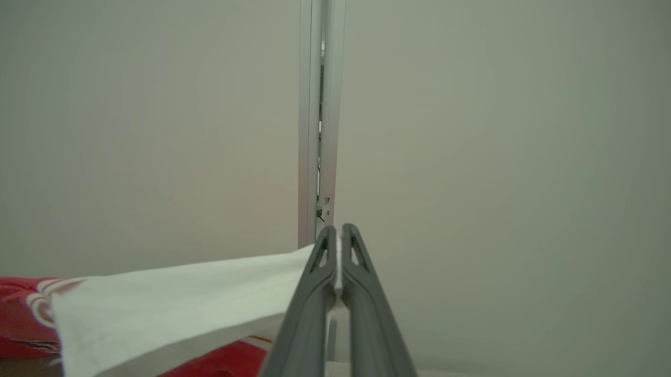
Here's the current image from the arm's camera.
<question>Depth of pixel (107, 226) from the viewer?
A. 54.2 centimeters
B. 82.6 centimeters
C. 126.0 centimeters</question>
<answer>A</answer>
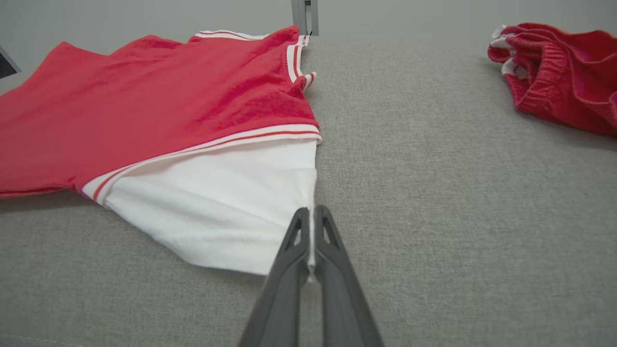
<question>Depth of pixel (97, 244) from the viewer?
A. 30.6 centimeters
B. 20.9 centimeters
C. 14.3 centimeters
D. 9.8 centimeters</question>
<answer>C</answer>
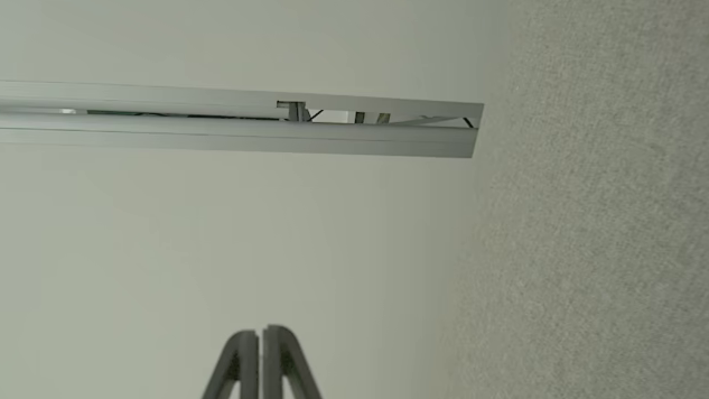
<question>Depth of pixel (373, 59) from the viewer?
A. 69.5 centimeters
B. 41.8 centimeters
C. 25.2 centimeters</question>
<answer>A</answer>
